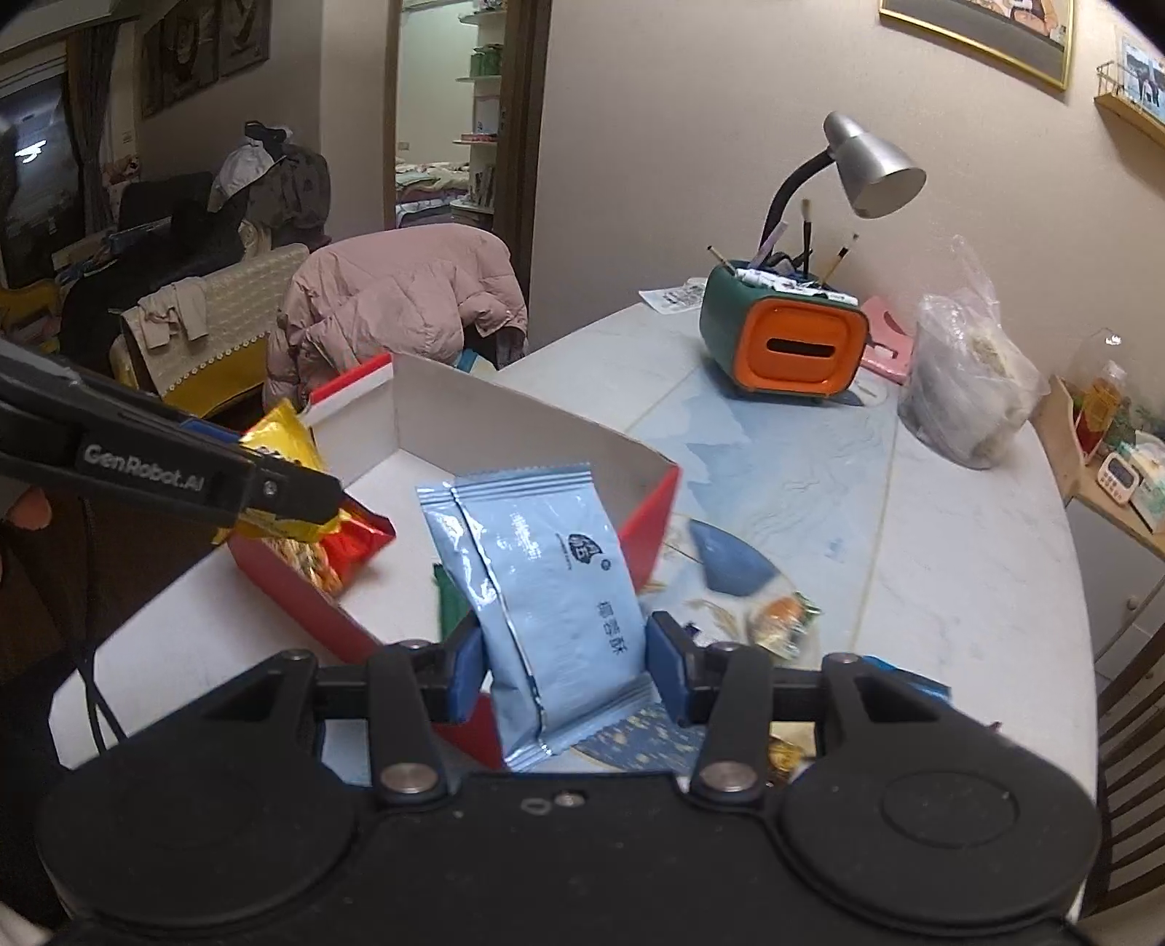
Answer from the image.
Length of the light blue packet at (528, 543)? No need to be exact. About 3 in.
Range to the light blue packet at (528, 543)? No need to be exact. About 6 in.
